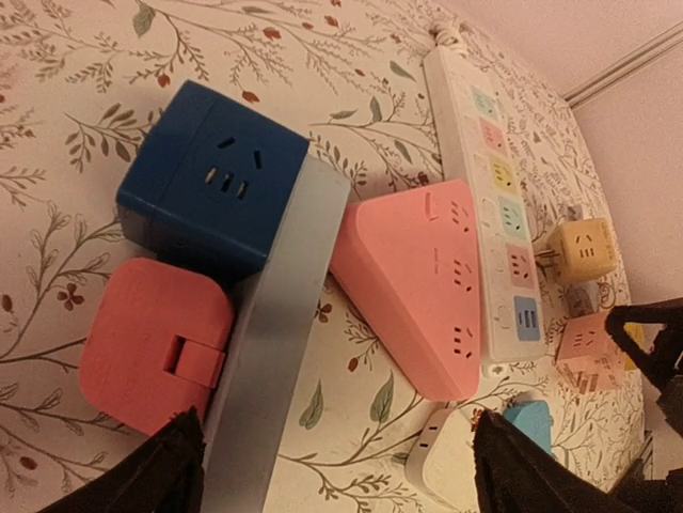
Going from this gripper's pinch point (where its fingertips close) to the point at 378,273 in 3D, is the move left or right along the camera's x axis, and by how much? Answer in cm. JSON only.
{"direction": "right", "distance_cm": 1.9}

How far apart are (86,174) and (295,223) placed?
0.371ft

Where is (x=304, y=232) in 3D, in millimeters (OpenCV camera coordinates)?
(-13, -8, 146)

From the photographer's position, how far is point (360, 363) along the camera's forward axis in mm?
200

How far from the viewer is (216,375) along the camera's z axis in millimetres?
122

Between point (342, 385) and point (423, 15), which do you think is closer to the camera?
point (342, 385)

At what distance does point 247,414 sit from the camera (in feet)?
0.384

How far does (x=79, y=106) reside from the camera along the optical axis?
156mm

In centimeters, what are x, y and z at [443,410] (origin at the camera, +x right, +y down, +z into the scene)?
(6.7, 10.1, 21.1)

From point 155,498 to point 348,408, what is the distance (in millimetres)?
134

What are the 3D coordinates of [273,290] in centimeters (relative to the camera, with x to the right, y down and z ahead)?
(-2.4, 1.4, 13.3)

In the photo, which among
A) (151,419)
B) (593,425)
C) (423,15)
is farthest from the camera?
(423,15)

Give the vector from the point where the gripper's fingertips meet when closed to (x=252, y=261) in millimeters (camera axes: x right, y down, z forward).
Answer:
(-31, -48, 33)

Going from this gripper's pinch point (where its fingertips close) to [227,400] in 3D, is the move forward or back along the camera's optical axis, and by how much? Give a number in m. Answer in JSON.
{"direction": "forward", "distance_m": 0.021}

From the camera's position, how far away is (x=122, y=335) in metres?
0.121

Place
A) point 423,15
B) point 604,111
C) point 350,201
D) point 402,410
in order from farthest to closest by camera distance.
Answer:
point 604,111
point 423,15
point 350,201
point 402,410

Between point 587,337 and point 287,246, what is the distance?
0.320 metres

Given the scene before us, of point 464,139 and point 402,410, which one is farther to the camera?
point 464,139

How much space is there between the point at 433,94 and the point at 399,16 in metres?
0.132

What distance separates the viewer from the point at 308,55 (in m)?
0.257

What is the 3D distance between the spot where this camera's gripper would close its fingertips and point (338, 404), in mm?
97

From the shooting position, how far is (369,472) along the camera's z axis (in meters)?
0.180

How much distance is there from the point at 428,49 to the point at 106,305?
1.296ft

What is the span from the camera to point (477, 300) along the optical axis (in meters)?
0.225

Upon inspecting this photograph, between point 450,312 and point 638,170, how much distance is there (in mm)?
666

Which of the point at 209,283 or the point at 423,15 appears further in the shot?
the point at 423,15

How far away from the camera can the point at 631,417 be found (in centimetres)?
41.0
